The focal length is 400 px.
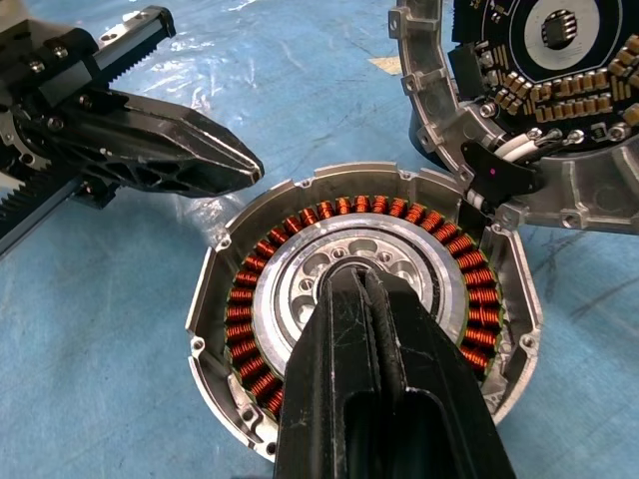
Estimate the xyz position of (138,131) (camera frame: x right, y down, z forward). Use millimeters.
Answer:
(-57, -36, 126)

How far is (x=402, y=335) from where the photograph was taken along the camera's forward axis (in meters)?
0.07

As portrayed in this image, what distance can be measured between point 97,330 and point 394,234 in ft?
0.40

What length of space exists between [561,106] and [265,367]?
9.7 centimetres

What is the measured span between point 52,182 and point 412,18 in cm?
13.1

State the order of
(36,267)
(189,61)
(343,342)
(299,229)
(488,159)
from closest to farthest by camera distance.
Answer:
(343,342) → (488,159) → (299,229) → (36,267) → (189,61)

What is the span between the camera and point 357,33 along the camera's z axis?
25.7cm

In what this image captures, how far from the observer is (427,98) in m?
0.12

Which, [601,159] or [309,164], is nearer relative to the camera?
[601,159]

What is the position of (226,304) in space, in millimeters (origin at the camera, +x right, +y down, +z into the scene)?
(-27, 19, 120)

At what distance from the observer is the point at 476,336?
98mm

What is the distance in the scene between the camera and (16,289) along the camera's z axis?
0.18 m

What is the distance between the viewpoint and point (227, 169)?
4.78 inches

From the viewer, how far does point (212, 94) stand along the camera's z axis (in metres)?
0.24

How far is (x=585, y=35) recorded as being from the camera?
0.264 feet

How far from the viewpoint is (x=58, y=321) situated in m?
0.16

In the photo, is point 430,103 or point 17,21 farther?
point 17,21

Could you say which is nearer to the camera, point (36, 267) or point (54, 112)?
point (54, 112)

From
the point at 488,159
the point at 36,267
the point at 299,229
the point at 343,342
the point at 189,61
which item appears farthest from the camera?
the point at 189,61

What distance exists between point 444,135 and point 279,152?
98mm

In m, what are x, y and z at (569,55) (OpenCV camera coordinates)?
(0.056, -0.041, 0.084)

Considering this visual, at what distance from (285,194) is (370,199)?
0.03m

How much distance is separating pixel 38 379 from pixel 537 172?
0.18 meters
